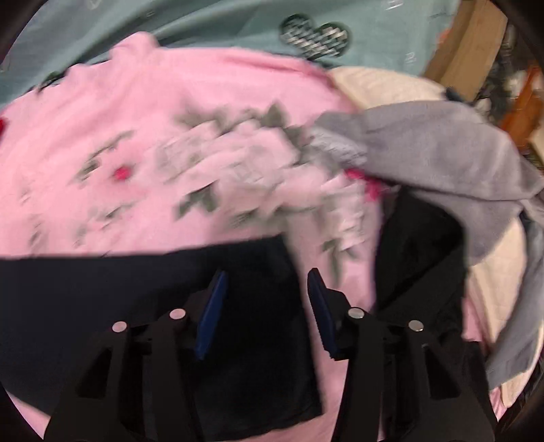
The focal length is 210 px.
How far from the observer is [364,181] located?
0.204m

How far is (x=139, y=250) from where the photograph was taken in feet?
0.387

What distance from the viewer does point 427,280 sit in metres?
0.130

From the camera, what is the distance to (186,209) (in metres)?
0.140

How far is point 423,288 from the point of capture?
0.417 feet

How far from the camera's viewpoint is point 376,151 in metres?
0.191

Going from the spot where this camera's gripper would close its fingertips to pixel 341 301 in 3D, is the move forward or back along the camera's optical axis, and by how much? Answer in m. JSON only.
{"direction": "back", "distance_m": 0.043}

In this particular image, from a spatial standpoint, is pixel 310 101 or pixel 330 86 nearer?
pixel 310 101

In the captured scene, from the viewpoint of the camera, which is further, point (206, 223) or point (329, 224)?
point (329, 224)

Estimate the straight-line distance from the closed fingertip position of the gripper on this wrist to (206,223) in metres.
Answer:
0.058

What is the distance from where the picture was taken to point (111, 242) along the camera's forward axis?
0.113 m

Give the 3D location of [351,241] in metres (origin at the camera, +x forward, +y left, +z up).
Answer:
(0.165, -0.068, -0.017)

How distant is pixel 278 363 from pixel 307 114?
0.246 meters

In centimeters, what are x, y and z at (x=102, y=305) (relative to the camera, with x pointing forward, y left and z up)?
(8.9, 10.3, -5.2)

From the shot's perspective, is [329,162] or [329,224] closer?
[329,224]

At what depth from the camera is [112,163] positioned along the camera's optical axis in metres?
0.138

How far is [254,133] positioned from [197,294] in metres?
0.150

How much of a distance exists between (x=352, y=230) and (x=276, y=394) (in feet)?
0.460

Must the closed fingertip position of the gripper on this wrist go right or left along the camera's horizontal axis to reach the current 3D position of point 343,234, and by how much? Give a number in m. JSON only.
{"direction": "right", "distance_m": 0.060}

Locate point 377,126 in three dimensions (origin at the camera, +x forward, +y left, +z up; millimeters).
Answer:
(196, -121, 106)

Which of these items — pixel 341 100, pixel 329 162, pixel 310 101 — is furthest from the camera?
pixel 341 100

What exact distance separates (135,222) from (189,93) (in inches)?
5.36

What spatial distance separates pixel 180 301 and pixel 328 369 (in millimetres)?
104

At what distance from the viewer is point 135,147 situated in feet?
0.492

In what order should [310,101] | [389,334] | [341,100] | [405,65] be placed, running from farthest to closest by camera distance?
[405,65] → [341,100] → [310,101] → [389,334]

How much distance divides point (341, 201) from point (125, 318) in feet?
0.624

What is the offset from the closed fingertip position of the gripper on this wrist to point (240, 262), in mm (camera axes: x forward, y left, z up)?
(1, 20, 10)
